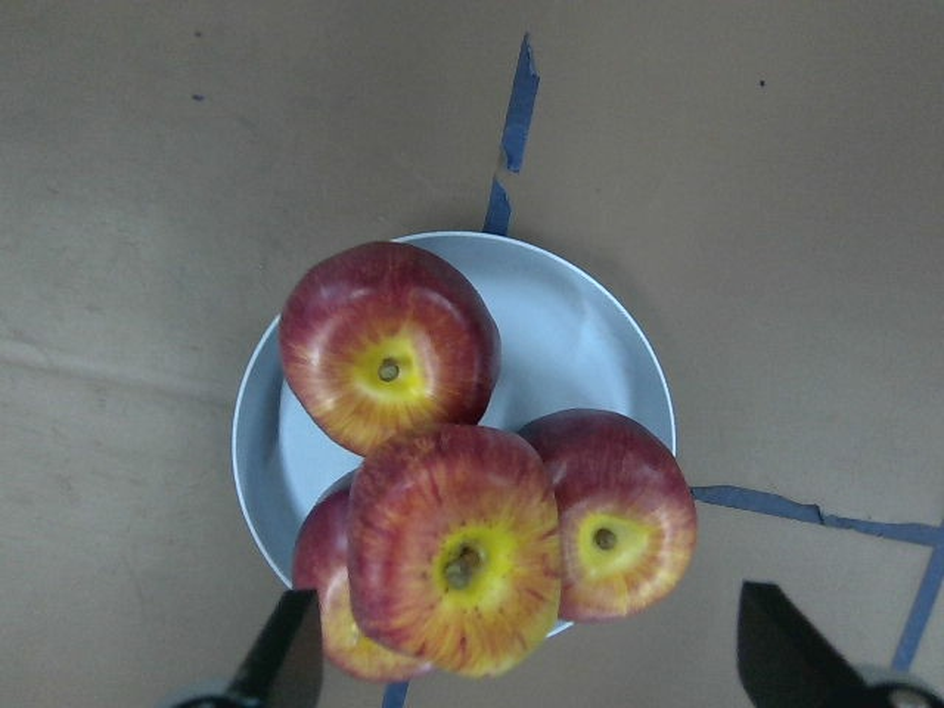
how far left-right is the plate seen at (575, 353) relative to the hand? Right 30 mm.
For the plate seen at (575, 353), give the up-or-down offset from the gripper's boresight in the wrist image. Up 45 mm.
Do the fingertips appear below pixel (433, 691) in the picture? No.
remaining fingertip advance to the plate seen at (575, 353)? 136 mm.
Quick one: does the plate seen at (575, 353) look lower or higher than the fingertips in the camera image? Higher.
